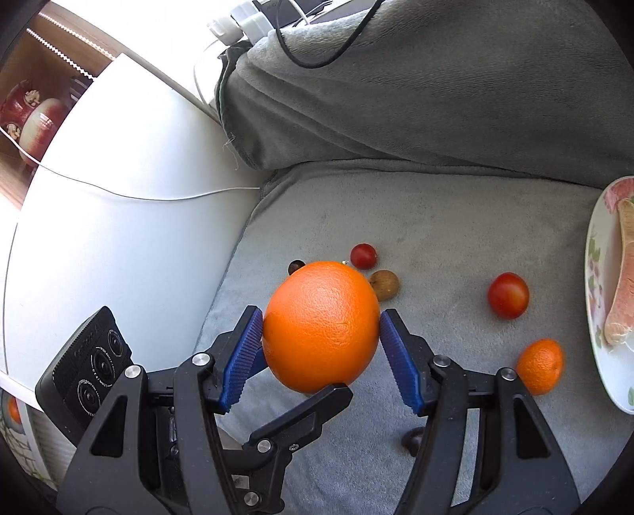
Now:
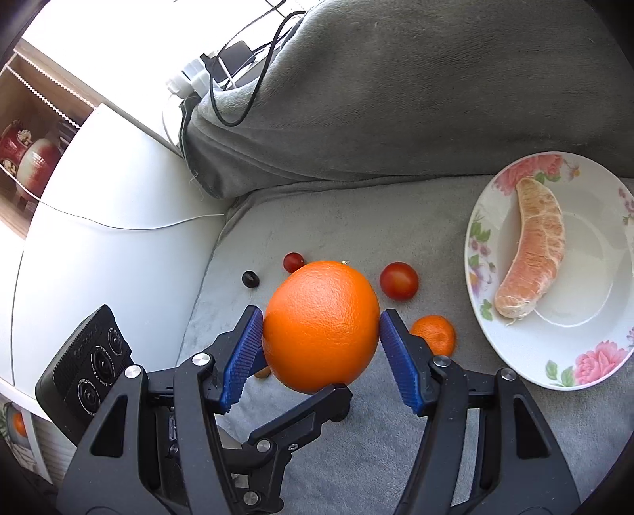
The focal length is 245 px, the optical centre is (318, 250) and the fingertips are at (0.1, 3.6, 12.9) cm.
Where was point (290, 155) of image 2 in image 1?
[369, 122]
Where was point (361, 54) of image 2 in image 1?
[513, 19]
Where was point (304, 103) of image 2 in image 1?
[423, 56]
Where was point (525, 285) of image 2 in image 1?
[629, 313]
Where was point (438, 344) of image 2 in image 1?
[554, 373]
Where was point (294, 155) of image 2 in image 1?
[373, 123]
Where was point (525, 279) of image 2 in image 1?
[629, 307]
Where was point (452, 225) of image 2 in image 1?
[557, 235]
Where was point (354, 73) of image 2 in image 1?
[499, 38]
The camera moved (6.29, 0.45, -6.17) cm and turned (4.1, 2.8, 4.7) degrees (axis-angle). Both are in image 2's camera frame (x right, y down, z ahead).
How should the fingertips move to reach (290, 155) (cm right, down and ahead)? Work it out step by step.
Match in image 1: (369, 122)
Lens distortion: too large to triangulate
Estimated depth ≈ 28.0 cm
Right of the camera ≈ -3.4 cm
Down from the camera ≈ -11.5 cm
Offset = (right, down, depth) - fingertips = (-3.4, -11.5, 28.0) - (0.1, 3.6, 12.9) = (-3.5, -15.1, 15.1) cm
Would closing now pinch that exact spot? no
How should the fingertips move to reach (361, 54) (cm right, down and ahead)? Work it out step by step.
Match in image 1: (513, 19)
Lens distortion: too large to triangulate
Estimated depth ≈ 12.5 cm
Right of the camera ≈ 3.0 cm
Down from the camera ≈ -13.4 cm
Offset = (right, down, depth) - fingertips = (3.0, -13.4, 12.5) - (0.1, 3.6, 12.9) = (2.9, -17.0, -0.4) cm
Would closing now pinch that exact spot? no
